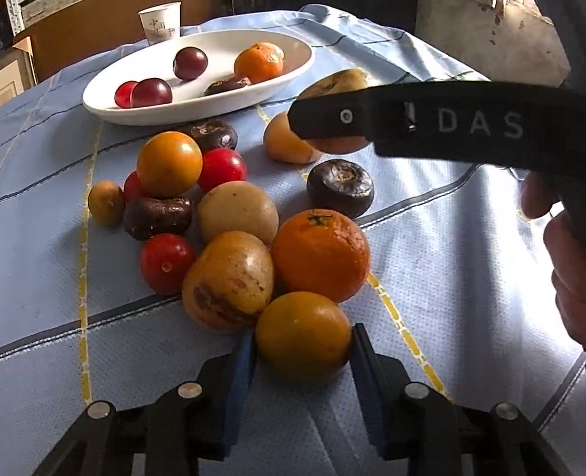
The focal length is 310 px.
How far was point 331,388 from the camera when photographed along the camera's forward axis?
0.118 meters

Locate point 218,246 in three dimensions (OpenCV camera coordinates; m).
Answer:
(-0.031, 0.003, 0.126)

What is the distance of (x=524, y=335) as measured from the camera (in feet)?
0.409

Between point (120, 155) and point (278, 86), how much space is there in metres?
0.147

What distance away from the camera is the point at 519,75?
101.3cm

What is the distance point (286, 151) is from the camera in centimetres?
20.6

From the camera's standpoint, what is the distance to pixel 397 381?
3.14 inches

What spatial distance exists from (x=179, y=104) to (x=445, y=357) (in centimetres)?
23.9

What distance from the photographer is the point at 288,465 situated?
97 mm

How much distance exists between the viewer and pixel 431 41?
4.366 feet

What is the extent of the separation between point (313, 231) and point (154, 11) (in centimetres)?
48.9

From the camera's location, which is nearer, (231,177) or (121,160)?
(231,177)

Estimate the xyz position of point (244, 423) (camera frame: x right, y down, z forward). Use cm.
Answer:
(-2.1, 7.6, 10.9)

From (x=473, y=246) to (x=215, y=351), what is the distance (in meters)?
0.160

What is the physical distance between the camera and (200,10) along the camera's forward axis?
0.994 metres

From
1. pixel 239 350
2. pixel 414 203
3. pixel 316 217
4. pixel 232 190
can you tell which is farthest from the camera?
pixel 414 203

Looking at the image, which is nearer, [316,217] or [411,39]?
[316,217]
